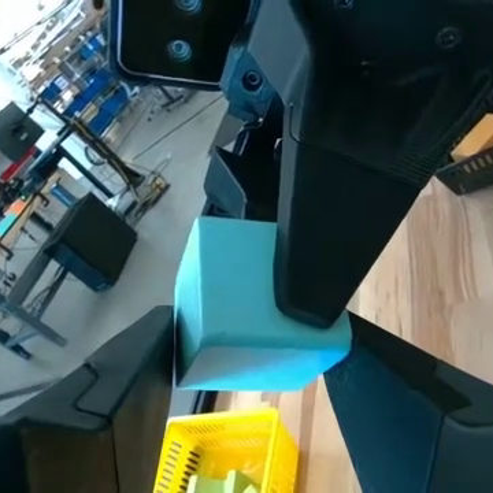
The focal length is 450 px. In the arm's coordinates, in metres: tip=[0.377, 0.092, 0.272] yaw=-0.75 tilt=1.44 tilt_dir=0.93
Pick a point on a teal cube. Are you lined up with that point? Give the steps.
Teal cube: at (241, 308)
Spot straight below the gripper: below the image
Gap right in the image ≈ 0.011 m
Gap up in the image ≈ -0.020 m (as if seen from straight overhead; perspective puts the point's pixel above the landing spot)
Image right, in the arm's axes = (cos(yaw), sin(yaw)) = (cos(-0.75), sin(-0.75)) = (0.732, -0.682)
Image up, in the arm's axes = (-sin(yaw), cos(yaw)) = (0.682, 0.732)
Move = gap right × image right + gap up × image up = 0.011 × (0.732, -0.682) + (-0.020) × (0.682, 0.732) = (-0.006, -0.022) m
Goal = tip + move = (0.377, 0.092) + (-0.006, -0.022) = (0.371, 0.070) m
Length of the move = √((-0.006)² + (-0.022)²) = 0.023 m
Lined up (within 0.02 m)? 0.023 ≥ 0.02, so no
